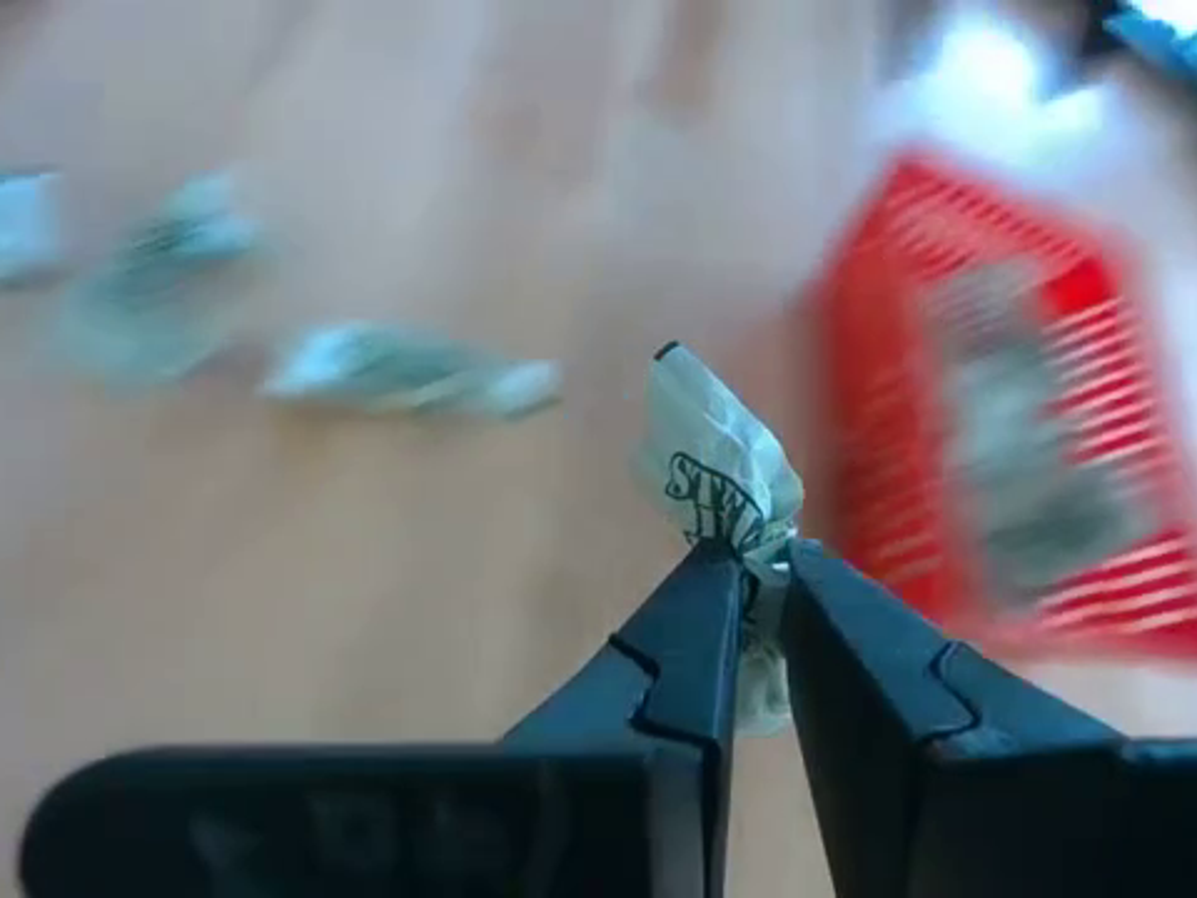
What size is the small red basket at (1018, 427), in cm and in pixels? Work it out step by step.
Actual size ≈ 14.6 cm
Edge pixels: (899, 158), (1059, 657)
Apparent size = √((1059 - 899)² + (657 - 158)²) = 524 px
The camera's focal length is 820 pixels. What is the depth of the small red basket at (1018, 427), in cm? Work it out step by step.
Depth = focal length × actual size / apparent size = 820 × 14.6 / 524 = 22.8 cm
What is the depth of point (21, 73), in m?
0.17
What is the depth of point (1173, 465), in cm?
25.3
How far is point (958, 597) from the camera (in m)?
0.18
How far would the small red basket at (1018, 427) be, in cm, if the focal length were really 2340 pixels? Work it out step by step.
Depth = focal length × actual size / apparent size = 2340 × 14.6 / 524 = 65.2 cm
